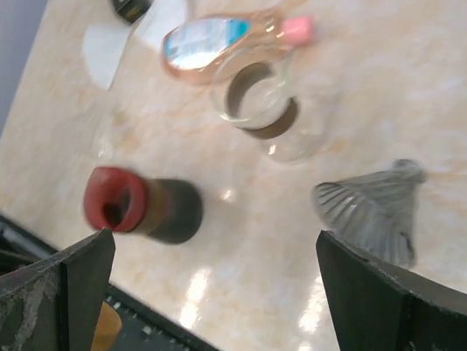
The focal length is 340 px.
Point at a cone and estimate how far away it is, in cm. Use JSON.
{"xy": [382, 200], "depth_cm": 28.5}
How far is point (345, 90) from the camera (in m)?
0.40
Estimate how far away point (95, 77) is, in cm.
60.5
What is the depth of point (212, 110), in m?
0.48
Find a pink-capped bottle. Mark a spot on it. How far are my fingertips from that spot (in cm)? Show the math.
Where the fingertips would meet: at (215, 236), depth ≈ 14.9 cm
Pink-capped bottle: at (195, 47), depth ≈ 44.5 cm
Ahead = object depth − fingertip depth = 44.5 − 14.9 = 29.6 cm
Right of the fingertips ≈ -3.3 cm
Down from the fingertips ≈ -20.6 cm
Distance = √(ahead² + right² + down²) = √(29.6² + (-3.3)² + (-20.6)²) = 36.2 cm
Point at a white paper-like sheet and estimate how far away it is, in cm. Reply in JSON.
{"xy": [170, 10], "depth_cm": 53.7}
